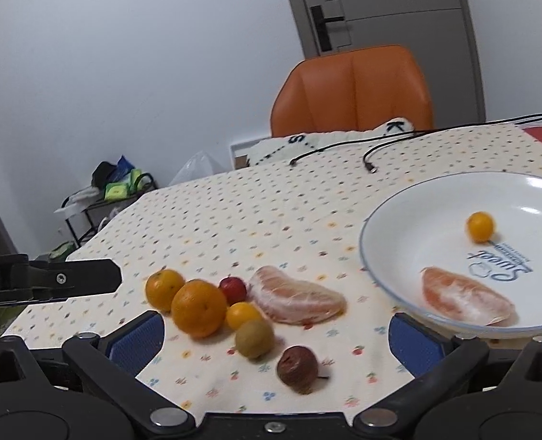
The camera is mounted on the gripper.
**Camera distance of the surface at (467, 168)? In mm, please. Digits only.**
405

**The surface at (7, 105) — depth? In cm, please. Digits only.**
193.9

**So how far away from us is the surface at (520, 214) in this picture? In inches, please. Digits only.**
10.3

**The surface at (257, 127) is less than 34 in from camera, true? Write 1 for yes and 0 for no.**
0

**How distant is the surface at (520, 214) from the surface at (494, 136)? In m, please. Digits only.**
0.285

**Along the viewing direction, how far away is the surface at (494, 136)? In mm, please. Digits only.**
478

